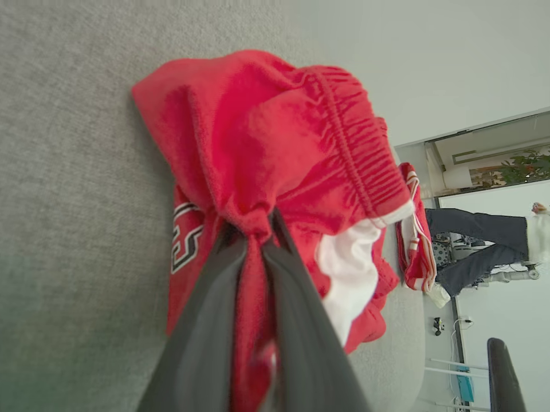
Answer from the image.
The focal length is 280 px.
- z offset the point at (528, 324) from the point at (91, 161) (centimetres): 263.4
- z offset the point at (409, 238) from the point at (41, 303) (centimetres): 32.0
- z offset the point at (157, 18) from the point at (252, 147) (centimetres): 2.4
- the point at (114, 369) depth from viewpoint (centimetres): 8.6
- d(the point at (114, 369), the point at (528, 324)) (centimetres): 369.2
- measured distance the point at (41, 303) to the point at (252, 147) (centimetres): 7.8
